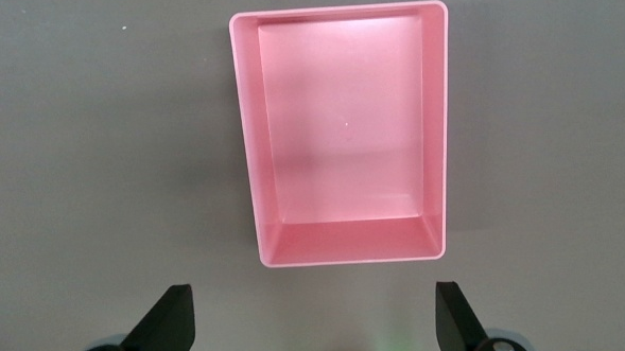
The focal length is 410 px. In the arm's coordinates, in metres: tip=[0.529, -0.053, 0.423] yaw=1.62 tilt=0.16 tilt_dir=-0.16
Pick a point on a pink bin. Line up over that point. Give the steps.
Pink bin: at (343, 88)
Where the gripper would land: (341, 100)
Gap right in the picture: about 0.003 m
Gap up in the picture: about 0.017 m
Picture right, in the arm's axes = (cos(yaw), sin(yaw)) = (cos(1.62), sin(1.62)) = (-0.049, 0.999)
Picture up, in the arm's axes = (-sin(yaw), cos(yaw)) = (-0.999, -0.049)
Move = gap right * picture right + gap up * picture up = 0.003 * (-0.049, 0.999) + 0.017 * (-0.999, -0.049) = (-0.017, 0.002) m
Target = tip + move = (0.529, -0.053) + (-0.017, 0.002) = (0.512, -0.051) m
Length of the move = sqrt((-0.017)^2 + 0.002^2) = 0.017 m
Lined up before moving (within 0.02 m)? 0.017 < 0.02, so yes
